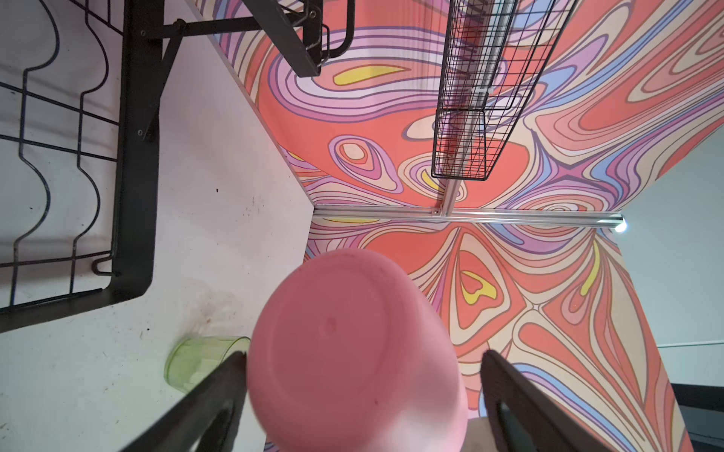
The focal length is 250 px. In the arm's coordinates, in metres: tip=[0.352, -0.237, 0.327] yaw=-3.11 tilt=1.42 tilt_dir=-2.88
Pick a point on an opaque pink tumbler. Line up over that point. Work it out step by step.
Opaque pink tumbler: pixel (315, 360)
Spot straight below the gripper: left of the image
Error right in the image ≈ -0.016 m (measured parallel to the ground, though from here the point appears right of the landing spot)
Error up in the image ≈ 0.017 m
Image right, in the arm's axes = (cos(yaw), sin(yaw)) = (cos(-3.11), sin(-3.11)) = (-1.000, -0.032)
Image up, in the arm's axes = (-sin(yaw), cos(yaw)) = (0.032, -1.000)
Move = error right × image right + error up × image up = -0.016 × (-1.000, -0.032) + 0.017 × (0.032, -1.000) = (0.017, -0.016) m
Goal = tip + move = (0.352, -0.237) + (0.017, -0.016) = (0.369, -0.253) m
Distance to move = √(0.017² + (-0.016)²) = 0.023 m
Lined up to begin with (within 0.02 m)? 0.023 ≥ 0.02, so no
